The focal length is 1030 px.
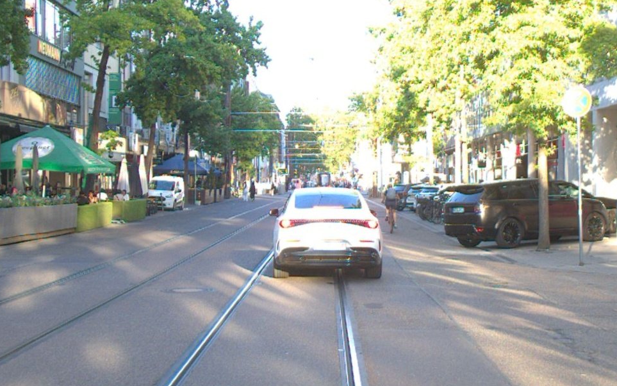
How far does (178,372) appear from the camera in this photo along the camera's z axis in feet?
28.3

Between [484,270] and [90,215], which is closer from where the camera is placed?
[484,270]

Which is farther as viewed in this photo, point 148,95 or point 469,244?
point 148,95

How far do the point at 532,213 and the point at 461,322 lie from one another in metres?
16.0

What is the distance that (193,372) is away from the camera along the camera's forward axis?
8563mm

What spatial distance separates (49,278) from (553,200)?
14.9 m

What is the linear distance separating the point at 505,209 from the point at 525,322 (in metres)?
15.5

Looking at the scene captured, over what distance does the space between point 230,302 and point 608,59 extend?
14.7 meters

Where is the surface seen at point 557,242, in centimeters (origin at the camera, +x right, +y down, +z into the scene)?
(678, 130, 2797)

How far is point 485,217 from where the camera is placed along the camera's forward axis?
26.8 m

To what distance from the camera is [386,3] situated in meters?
55.5

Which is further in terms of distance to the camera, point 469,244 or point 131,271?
point 469,244

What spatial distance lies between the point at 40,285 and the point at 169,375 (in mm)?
8328

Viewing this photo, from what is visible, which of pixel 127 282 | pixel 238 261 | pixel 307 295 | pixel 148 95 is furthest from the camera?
pixel 148 95

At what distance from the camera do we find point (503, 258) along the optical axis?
2334 cm

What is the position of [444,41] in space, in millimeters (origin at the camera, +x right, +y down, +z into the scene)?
(3589, -3798, 27185)

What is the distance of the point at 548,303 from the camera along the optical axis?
13637 mm

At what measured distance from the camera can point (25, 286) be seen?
16281mm

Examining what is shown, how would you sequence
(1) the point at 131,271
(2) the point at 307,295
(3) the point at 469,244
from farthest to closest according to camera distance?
(3) the point at 469,244
(1) the point at 131,271
(2) the point at 307,295

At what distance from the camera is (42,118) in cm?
4183

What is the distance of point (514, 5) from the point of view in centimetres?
2575

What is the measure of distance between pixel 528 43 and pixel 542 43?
49 cm

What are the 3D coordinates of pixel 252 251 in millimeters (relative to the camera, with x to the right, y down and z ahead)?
(-1295, 1304, 24122)
